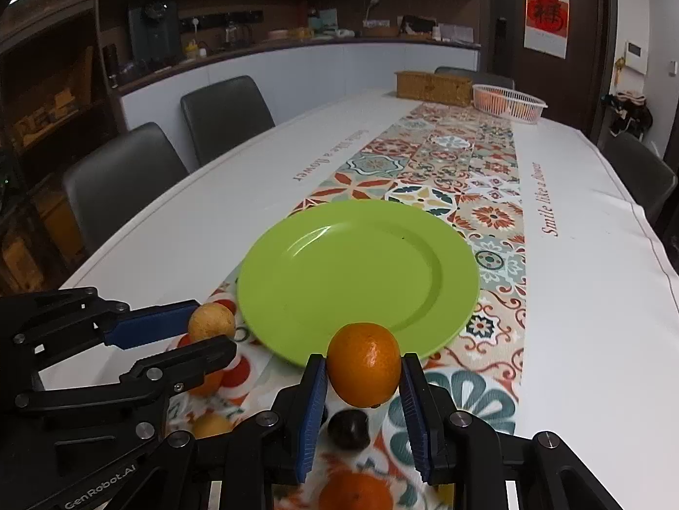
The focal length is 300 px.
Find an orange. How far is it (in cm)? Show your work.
Pixel: (362, 356)
Opposite edges: (363, 322), (363, 407)
Apparent size = 407 - 322 = 85 px
Actual size ~ 3.4 cm
Distance = focal length * actual size / apparent size = 300 * 3.4 / 85 = 12.0 cm
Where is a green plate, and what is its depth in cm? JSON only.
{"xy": [387, 263], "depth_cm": 29.0}
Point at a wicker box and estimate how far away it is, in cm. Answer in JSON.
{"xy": [414, 85], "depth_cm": 86.1}
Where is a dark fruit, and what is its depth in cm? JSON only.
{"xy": [349, 428], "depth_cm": 16.7}
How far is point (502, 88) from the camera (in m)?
0.87
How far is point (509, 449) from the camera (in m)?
0.07
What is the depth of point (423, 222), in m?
0.32
